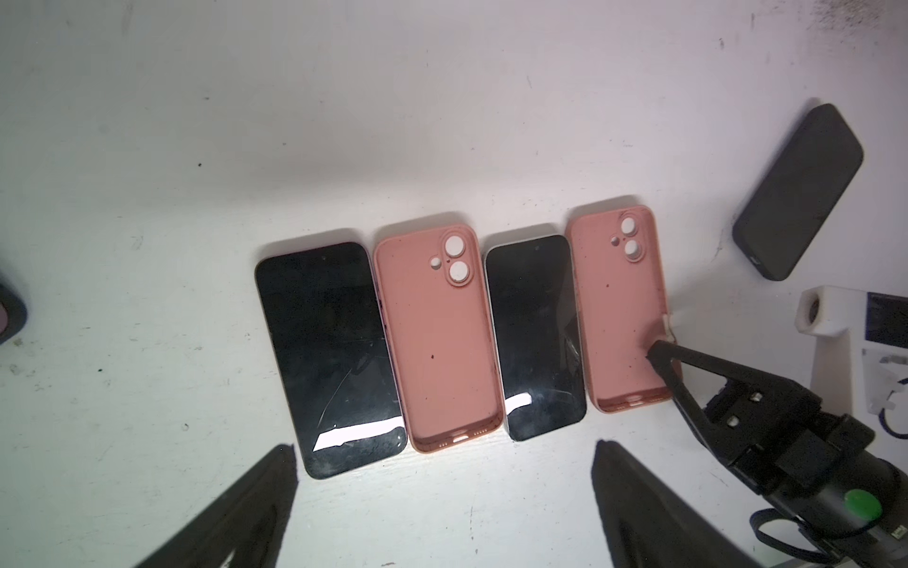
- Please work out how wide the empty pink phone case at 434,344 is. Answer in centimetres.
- 8 cm wide.
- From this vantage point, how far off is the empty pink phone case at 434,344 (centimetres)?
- Roughly 24 cm from the viewpoint.
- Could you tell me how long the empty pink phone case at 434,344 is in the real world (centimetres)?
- My estimate is 15 cm.
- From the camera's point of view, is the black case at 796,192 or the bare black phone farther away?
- It would be the black case.
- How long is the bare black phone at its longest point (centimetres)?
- It's about 15 cm long.
